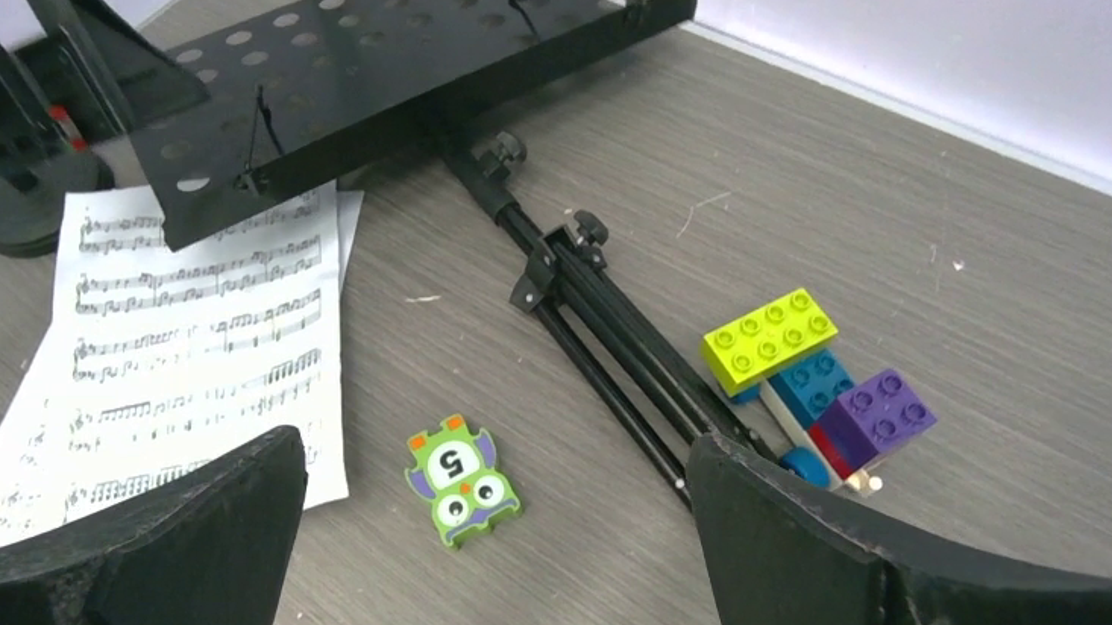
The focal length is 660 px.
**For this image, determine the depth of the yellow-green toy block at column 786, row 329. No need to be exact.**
I'd say 34 cm.

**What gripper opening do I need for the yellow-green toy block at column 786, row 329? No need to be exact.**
Around 3 cm across.

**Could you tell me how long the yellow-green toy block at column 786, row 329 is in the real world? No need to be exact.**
Probably 7 cm.

